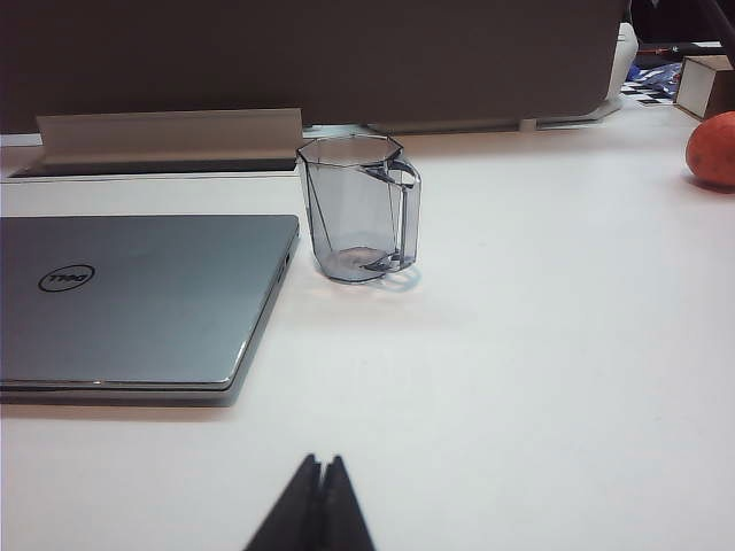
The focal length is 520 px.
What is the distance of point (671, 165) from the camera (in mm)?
614

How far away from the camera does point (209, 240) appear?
0.454 metres

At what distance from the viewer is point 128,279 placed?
1.319ft

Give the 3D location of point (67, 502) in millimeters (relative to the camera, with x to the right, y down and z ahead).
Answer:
(-153, 114, 261)

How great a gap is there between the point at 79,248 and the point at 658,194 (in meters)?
0.561

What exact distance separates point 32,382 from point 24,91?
2.010ft

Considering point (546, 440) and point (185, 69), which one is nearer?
point (546, 440)

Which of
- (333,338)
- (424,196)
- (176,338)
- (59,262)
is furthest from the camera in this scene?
(424,196)

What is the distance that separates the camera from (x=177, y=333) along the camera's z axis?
1.124ft

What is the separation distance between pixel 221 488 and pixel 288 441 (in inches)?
1.64

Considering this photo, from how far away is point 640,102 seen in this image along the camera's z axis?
2.826 ft

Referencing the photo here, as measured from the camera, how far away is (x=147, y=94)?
737mm

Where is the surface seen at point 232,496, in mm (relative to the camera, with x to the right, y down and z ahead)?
(-70, 110, 260)

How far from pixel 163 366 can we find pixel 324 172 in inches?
6.64

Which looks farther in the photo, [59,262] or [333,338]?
[59,262]

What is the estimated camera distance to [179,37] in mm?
690

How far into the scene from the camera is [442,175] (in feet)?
2.044

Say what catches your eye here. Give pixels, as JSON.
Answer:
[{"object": "water cup", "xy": [360, 208]}]
